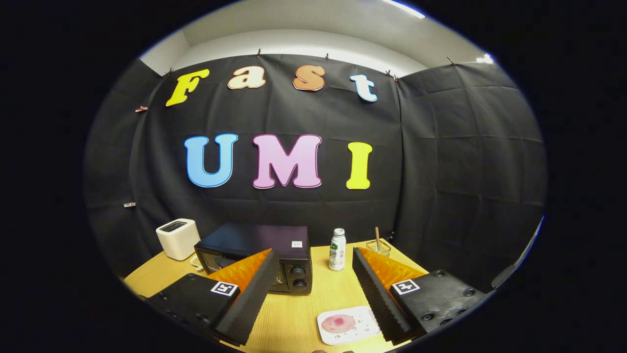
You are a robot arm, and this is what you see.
Q1. please estimate depth for the closed toaster oven @ <261, 238>
(in centimeters) Reply in plain English.
A1. 42.9 cm from the camera.

Q2. how far apart the closed toaster oven @ <261, 238> and the surface at <381, 136>
(in centimeters) Reply in plain English.
A2. approx 94.0 cm

Q3. Depth reading at the surface at <317, 239>, in centimeters? Reply in plain English.
A3. Around 85.2 cm.

Q4. Is the surface at <264, 79> less than 30 cm away from where the picture was taken? True or false?
A4. False.

Q5. Which is nearest the camera out of the surface at <223, 195> and the surface at <372, 229>? Reply in plain English.
A5. The surface at <223, 195> sits closer.

Q6. distance from camera to the surface at <381, 136>, in centimeters? Reply in plain English.
A6. It's about 94.5 cm away.

Q7. Between the surface at <264, 79> and the surface at <233, 151>, how far is it, in centimeters? Reply in plain English.
A7. About 56.7 cm, straight-line.

Q8. the depth at the surface at <249, 205>, in centimeters? Reply in plain English.
A8. I'd say 76.0 cm.

